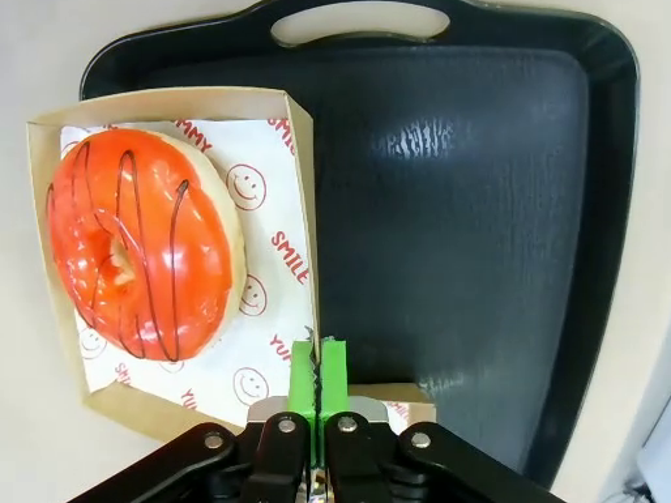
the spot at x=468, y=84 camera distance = 225 millimeters
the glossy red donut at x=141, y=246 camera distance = 147 millimeters
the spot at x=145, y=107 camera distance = 153 millimeters
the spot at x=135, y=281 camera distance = 154 millimeters
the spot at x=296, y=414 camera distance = 106 millimeters
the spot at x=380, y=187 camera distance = 248 millimeters
